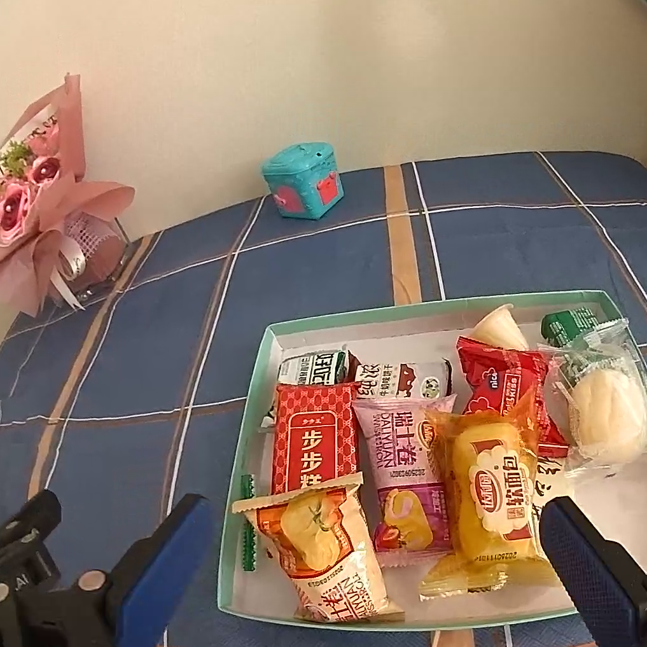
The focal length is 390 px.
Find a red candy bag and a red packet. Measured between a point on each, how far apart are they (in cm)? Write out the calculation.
Red candy bag: at (499, 374), depth ~ 22.6 cm
Red packet: at (315, 423), depth ~ 24.7 cm
Difference in the image plane ~ 11.6 cm
Depth difference = 24.7 - 22.6 = 2.1 cm
Total distance = sqrt(difference in the image plane**2 + depth difference**2) = sqrt(11.6**2 + 2.1**2) = 11.8 cm
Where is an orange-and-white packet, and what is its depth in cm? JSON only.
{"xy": [315, 527], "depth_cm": 17.2}
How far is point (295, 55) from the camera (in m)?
0.382
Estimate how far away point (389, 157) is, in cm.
52.3
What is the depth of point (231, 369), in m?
0.348
